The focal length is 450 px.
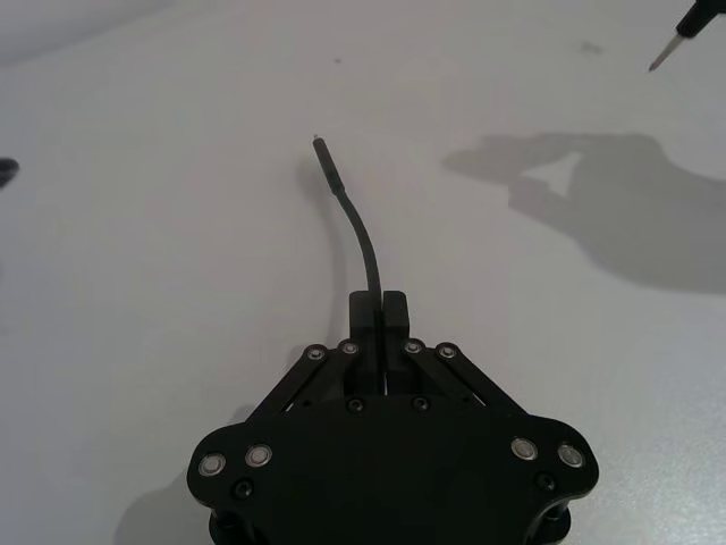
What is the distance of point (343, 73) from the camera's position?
0.335m

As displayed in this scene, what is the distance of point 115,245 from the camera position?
246mm

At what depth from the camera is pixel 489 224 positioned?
24.7 centimetres

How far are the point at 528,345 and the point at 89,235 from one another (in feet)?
0.792

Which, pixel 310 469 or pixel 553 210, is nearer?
pixel 310 469

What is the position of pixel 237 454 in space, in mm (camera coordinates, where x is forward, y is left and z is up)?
(106, 30, -43)

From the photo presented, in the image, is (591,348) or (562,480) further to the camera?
(591,348)

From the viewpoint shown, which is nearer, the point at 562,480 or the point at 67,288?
the point at 562,480

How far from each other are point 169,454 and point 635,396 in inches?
7.85

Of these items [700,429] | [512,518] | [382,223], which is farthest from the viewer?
[382,223]

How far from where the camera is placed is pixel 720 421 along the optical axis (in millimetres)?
182

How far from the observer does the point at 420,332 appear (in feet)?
0.687

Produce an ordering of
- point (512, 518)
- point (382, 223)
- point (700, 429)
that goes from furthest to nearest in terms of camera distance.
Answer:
point (382, 223), point (700, 429), point (512, 518)

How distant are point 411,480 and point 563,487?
3.3cm

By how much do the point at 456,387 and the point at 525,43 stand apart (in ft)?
1.077

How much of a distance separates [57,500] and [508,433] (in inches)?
7.18

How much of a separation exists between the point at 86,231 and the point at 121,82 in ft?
0.465

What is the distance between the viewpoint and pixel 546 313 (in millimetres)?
214

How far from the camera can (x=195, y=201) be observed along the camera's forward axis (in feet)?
0.860

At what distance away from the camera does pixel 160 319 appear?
0.725 feet

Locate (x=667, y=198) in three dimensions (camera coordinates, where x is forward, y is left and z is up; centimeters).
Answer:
(25.4, -17.6, 4.4)

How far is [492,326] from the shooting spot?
0.692 ft

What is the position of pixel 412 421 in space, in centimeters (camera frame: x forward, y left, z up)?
(11.3, -1.3, -3.7)
